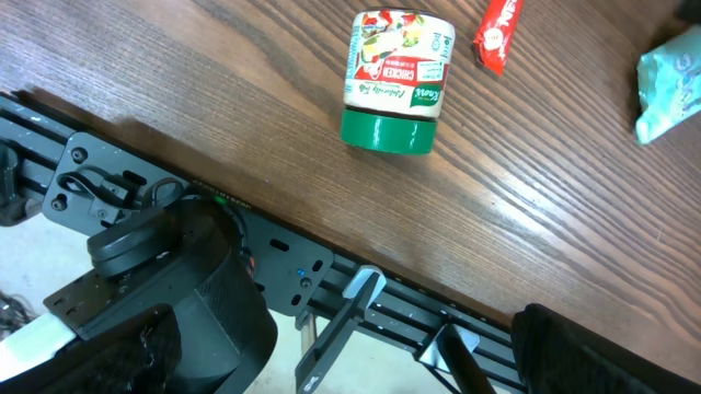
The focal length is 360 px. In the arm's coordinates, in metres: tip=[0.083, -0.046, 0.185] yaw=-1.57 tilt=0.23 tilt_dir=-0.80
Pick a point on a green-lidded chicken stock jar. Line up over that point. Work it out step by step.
Green-lidded chicken stock jar: at (402, 39)
Going straight down, the gripper lands at: (310, 165)
Error right in the picture ≈ 0.052 m
Error up in the picture ≈ 0.087 m
Picture right, in the arm's axes = (cos(yaw), sin(yaw)) = (cos(-1.57), sin(-1.57)) = (0.001, -1.000)
Picture up, in the arm's axes = (-sin(yaw), cos(yaw)) = (1.000, 0.001)
Move = error right · picture right + error up · picture up = 0.052 · (0.001, -1.000) + 0.087 · (1.000, 0.001) = (0.087, -0.052) m
Goal = tip + move = (0.083, -0.046) + (0.087, -0.052) = (0.170, -0.098) m
Length of the move = √(0.087² + (-0.052)²) = 0.101 m
Already lined up (within 0.02 m)? 0.101 ≥ 0.02, so no
